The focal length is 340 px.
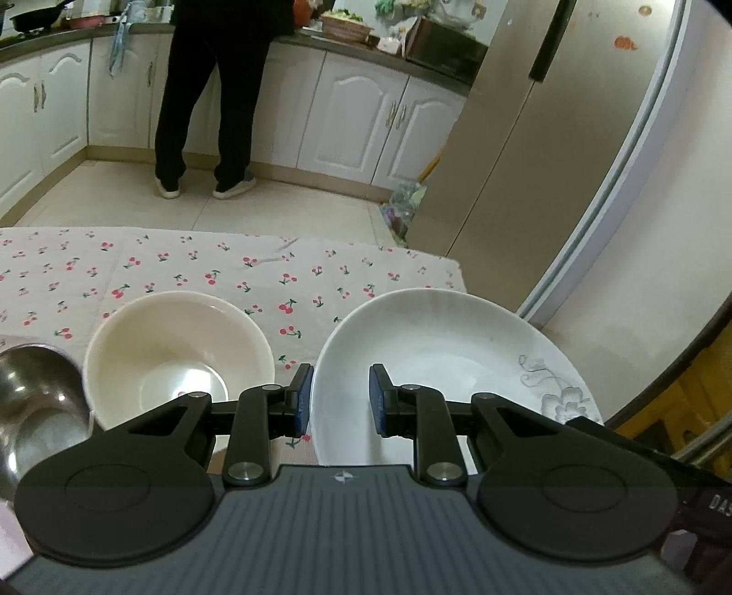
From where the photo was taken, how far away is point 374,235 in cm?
143.2

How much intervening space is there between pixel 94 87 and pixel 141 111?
0.30m

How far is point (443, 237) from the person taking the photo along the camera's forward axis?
3.691ft

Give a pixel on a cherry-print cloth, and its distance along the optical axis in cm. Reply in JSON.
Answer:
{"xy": [206, 270], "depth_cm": 23.6}

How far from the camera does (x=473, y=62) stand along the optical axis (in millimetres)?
1344

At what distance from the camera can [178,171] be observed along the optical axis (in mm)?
1157

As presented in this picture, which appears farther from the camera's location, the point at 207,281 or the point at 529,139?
the point at 529,139

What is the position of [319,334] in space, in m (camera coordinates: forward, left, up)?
(0.225, 0.019, -0.022)

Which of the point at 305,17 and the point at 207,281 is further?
the point at 305,17

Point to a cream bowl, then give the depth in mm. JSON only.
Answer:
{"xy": [179, 353], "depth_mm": 180}

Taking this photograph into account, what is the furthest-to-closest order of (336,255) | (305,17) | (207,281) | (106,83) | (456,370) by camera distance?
(305,17), (106,83), (336,255), (207,281), (456,370)

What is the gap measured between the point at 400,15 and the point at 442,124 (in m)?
0.73

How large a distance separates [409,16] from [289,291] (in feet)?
6.23

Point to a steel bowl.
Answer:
(32, 403)

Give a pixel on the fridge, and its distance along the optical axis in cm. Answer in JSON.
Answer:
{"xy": [549, 137], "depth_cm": 62.6}

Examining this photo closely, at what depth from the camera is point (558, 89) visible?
583 millimetres

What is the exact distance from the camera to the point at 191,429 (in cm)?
7.8

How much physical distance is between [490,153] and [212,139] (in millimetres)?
1061

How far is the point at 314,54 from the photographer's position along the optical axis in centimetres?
111.5

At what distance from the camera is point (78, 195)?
1.06 m

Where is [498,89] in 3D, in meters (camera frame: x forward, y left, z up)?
(0.845, -0.466, 0.654)
